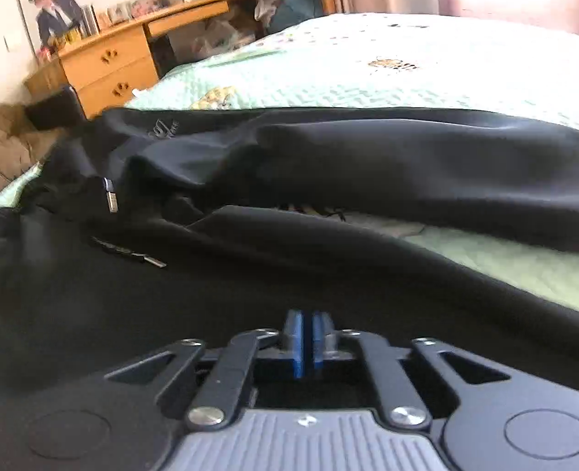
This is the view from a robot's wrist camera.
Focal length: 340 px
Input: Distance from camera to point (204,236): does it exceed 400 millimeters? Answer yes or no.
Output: no
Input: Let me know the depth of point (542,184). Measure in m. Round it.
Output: Point (542,184) is at a depth of 0.18 meters.
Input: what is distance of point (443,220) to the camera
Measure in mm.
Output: Point (443,220) sits 195 millimeters from the camera.
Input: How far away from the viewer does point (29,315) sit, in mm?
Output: From where the picture was taken, point (29,315) is about 172 millimeters away.
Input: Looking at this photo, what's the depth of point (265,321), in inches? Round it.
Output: Point (265,321) lies at roughly 6 inches from the camera.
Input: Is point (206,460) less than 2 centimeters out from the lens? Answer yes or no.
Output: no
